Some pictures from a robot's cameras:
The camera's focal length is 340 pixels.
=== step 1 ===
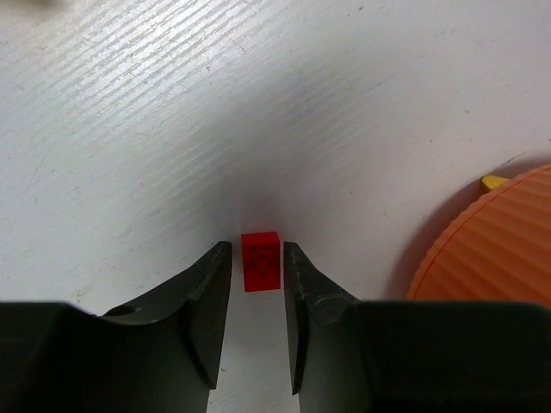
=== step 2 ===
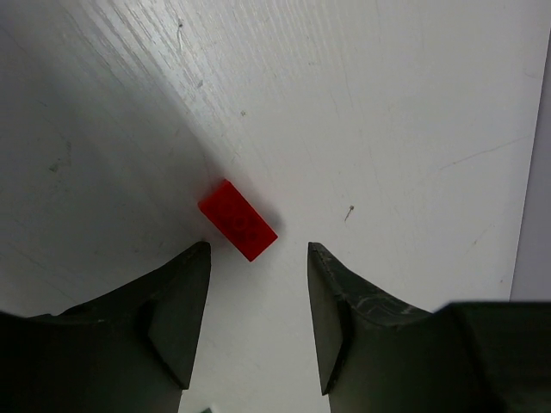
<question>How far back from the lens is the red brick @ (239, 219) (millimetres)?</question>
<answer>139</answer>
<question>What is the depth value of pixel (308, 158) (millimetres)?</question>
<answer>157</answer>
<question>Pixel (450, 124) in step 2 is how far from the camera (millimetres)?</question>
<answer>199</answer>
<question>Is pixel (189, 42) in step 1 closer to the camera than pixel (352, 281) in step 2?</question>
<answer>No</answer>
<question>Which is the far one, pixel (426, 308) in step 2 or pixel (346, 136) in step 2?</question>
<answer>pixel (426, 308) in step 2</answer>
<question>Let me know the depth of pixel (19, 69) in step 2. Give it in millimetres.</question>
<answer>92</answer>
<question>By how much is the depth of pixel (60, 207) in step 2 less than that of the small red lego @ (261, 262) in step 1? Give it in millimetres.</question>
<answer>33</answer>
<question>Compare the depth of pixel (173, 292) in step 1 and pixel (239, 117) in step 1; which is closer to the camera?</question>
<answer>pixel (173, 292) in step 1</answer>
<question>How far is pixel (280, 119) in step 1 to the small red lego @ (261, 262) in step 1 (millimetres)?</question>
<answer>60</answer>
